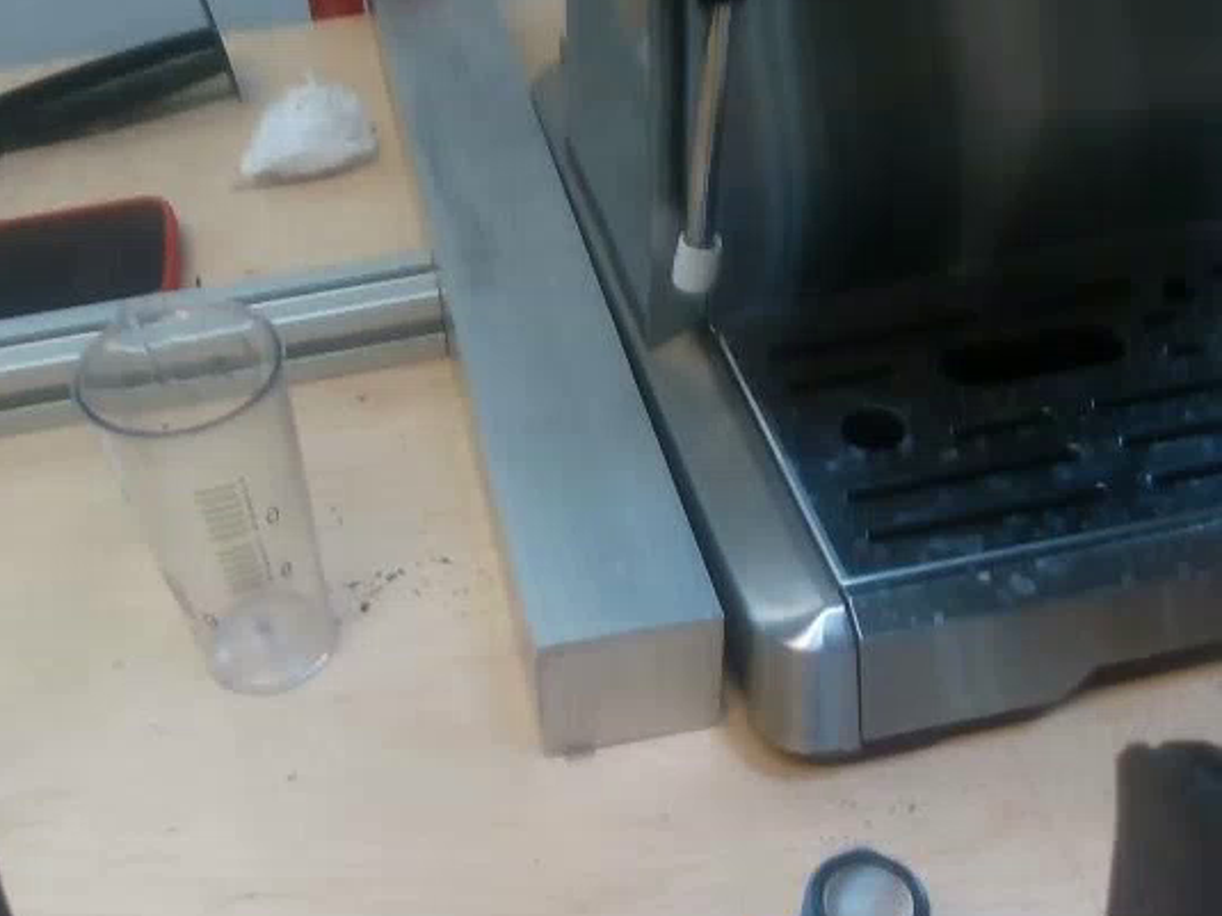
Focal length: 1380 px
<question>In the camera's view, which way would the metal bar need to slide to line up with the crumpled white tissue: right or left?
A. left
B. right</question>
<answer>A.</answer>
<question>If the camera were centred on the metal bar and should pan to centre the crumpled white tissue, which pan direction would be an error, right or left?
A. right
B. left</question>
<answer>A.</answer>
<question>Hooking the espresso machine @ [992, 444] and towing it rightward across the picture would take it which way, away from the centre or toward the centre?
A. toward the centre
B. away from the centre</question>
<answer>B.</answer>
